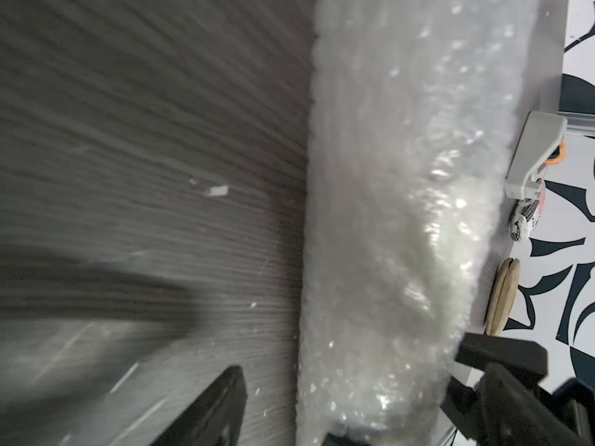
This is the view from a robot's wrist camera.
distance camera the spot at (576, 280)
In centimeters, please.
The spot at (576, 280) is at a depth of 57.4cm.

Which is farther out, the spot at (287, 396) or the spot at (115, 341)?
Of the spot at (287, 396) and the spot at (115, 341), the one with the larger depth is the spot at (287, 396).

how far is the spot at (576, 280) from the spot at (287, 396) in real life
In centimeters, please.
Straight-line distance, the spot at (287, 396) to the spot at (576, 280): 76.1cm.

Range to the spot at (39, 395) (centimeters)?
The distance between the camera and the spot at (39, 395) comes out to 8.5cm.

